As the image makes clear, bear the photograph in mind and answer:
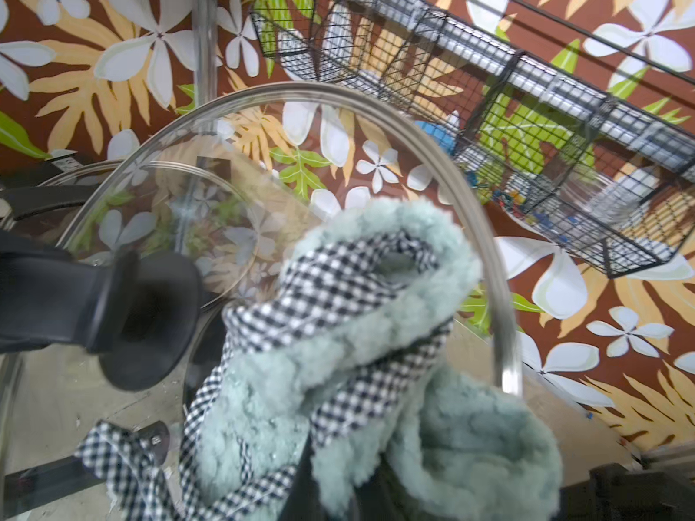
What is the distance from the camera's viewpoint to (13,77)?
442 mm

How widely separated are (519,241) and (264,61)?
0.615 metres

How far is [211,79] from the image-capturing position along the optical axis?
71.0cm

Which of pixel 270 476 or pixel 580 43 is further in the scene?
pixel 580 43

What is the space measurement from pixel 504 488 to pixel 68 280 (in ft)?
0.523

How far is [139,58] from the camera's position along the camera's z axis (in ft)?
1.895

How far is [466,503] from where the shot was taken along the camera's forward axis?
0.235 ft

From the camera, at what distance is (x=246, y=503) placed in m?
0.087

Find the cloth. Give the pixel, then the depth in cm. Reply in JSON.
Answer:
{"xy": [325, 361], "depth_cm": 6.4}

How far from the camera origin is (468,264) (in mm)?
68

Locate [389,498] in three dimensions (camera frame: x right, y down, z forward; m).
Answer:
(0.009, 0.048, 0.064)

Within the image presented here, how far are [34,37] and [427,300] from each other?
0.720 meters

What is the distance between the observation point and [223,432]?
9.7cm

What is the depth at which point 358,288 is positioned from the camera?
0.068 m

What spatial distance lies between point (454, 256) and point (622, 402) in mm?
738

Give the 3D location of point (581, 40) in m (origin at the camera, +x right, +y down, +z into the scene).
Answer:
(0.288, -0.254, 0.374)

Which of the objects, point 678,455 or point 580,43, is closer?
point 580,43

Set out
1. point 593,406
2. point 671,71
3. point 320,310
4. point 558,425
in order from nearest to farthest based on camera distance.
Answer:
point 320,310
point 671,71
point 558,425
point 593,406
